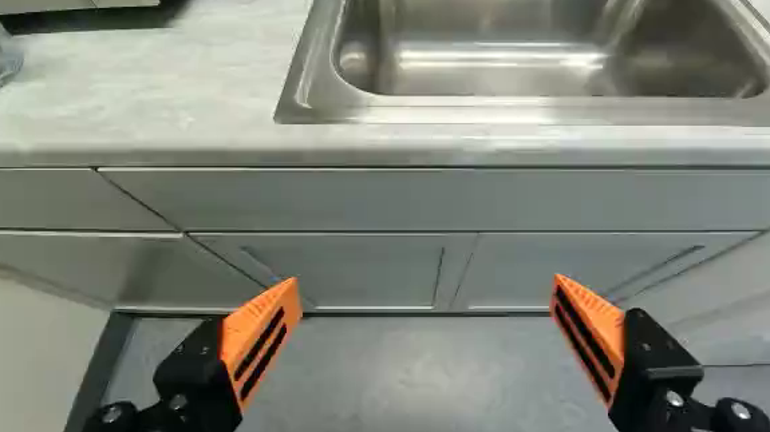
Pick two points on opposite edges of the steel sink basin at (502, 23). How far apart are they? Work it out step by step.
Actual size ≈ 61.2 cm
Edges: (307, 23), (761, 25)
Size in pixels = √((761 − 307)² + (25 − 23)²) = 454 px
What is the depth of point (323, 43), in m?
0.40
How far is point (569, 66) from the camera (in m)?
0.70
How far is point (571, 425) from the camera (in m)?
0.92
